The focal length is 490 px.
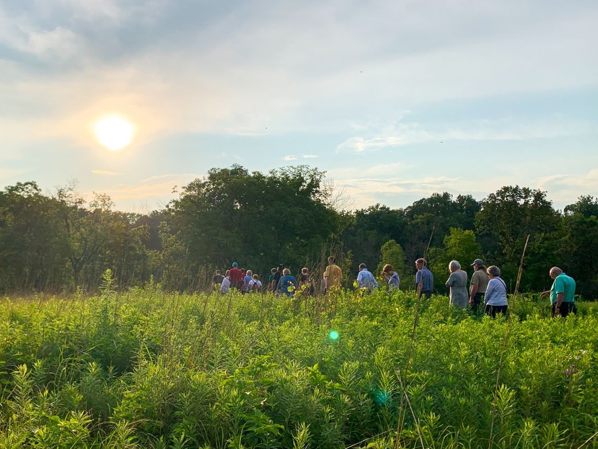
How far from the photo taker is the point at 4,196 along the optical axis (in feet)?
102

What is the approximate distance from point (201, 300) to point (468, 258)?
31720 mm

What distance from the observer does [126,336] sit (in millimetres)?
5874

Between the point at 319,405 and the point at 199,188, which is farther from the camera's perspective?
the point at 199,188

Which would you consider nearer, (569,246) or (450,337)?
(450,337)

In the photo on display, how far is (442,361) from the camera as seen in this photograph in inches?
184

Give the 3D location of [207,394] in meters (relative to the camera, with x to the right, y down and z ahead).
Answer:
(-0.74, 1.37, 3.95)

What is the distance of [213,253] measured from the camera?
34.8m

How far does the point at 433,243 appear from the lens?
148 ft

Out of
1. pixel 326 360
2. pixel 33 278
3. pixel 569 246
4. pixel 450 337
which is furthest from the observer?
pixel 569 246

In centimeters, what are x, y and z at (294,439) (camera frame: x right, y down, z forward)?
(-3, 146, 336)

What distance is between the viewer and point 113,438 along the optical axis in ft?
12.2

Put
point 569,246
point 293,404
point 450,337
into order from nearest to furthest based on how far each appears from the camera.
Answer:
point 293,404
point 450,337
point 569,246

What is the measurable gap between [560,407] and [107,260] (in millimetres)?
34033

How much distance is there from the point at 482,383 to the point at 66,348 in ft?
14.0

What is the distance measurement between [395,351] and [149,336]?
3035 millimetres

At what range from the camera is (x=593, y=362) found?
16.2 feet

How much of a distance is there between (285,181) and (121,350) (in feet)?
110

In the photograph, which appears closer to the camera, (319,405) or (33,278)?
(319,405)

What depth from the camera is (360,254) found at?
51278 millimetres

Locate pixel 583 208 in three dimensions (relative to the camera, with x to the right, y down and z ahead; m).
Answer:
(32.71, -1.80, 57.58)

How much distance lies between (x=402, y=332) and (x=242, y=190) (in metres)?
31.8

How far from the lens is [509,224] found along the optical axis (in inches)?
1518
